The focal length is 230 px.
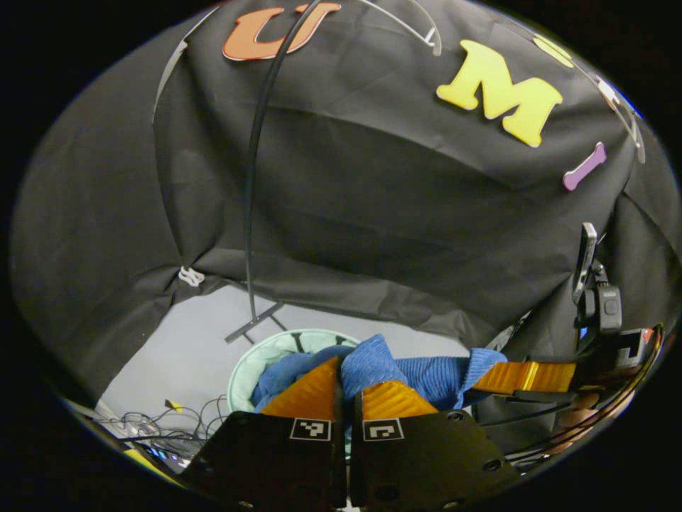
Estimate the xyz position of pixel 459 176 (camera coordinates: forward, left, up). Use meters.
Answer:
(0.468, -0.288, 0.224)

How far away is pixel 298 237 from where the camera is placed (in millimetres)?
701

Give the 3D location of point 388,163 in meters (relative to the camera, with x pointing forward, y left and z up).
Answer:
(0.483, -0.109, 0.247)

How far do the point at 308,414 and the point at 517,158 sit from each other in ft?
2.195

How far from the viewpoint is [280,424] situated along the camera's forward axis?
6.2 cm

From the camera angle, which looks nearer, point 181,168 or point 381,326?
point 181,168

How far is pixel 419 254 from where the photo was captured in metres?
0.649

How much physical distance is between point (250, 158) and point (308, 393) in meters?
0.406

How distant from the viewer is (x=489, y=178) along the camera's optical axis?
453 mm

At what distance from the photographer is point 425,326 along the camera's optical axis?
0.784 m

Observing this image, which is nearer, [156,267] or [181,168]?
[181,168]

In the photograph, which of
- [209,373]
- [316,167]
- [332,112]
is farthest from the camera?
[209,373]

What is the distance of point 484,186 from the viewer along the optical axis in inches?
18.51

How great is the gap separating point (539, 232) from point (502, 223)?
0.170 metres

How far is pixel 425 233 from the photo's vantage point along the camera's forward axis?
59.4cm

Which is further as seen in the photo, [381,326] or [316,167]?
[381,326]

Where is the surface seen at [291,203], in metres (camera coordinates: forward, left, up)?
(0.609, 0.139, 0.166)

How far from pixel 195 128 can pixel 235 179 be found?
0.240 metres

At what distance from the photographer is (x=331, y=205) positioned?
593mm

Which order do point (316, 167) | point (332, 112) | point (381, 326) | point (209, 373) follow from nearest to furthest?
point (332, 112)
point (316, 167)
point (209, 373)
point (381, 326)

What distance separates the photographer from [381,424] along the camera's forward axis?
6.4 centimetres

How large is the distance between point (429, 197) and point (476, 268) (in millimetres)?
318

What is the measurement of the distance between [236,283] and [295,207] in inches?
22.28
